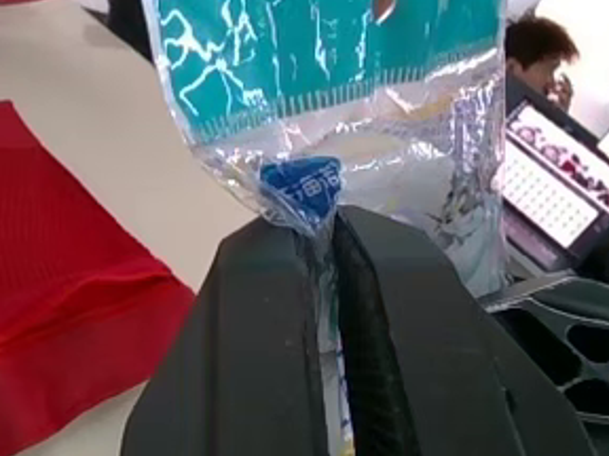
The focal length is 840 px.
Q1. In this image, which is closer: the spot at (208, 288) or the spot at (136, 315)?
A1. the spot at (208, 288)

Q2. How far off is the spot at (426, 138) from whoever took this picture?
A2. around 12.3 cm

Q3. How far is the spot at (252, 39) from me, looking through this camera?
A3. around 10.4 cm

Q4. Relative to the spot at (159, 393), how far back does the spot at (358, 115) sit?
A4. around 4.7 cm

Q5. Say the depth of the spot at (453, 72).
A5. around 12.3 cm

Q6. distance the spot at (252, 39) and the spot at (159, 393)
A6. around 5.2 cm

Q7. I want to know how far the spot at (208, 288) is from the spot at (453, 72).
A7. around 6.1 cm

